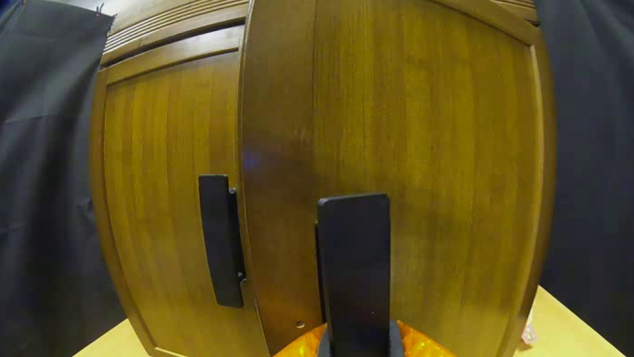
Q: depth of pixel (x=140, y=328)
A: 297 mm or so.
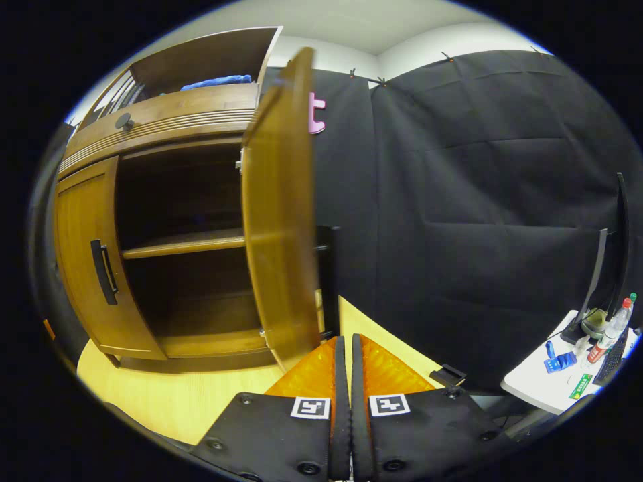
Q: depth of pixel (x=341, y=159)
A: 962 mm or so.
